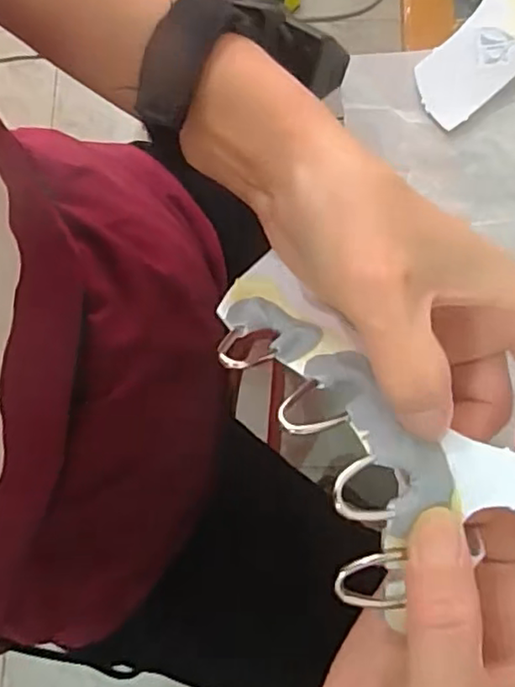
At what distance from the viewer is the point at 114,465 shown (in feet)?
1.15

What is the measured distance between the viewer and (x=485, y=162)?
0.28 metres

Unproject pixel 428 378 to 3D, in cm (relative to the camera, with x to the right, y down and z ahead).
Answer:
(4.9, 0.8, 17.3)

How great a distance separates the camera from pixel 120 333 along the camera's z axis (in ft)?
1.14

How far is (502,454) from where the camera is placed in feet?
0.64

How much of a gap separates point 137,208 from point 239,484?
24.7 centimetres

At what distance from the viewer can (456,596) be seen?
181 mm

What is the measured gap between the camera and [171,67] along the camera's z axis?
0.21 m

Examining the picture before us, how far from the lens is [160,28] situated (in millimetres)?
213

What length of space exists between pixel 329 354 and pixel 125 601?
0.981ft

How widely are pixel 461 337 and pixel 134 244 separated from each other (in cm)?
22.2

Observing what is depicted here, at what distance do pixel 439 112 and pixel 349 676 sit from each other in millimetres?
240

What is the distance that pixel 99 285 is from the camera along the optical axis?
13.43 inches

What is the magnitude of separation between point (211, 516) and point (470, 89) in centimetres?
37.4

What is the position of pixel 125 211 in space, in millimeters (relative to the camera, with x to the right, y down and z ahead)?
(-82, -87, 383)

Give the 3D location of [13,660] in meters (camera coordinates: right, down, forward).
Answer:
(-0.374, 0.474, 1.092)

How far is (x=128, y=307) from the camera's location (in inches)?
13.79
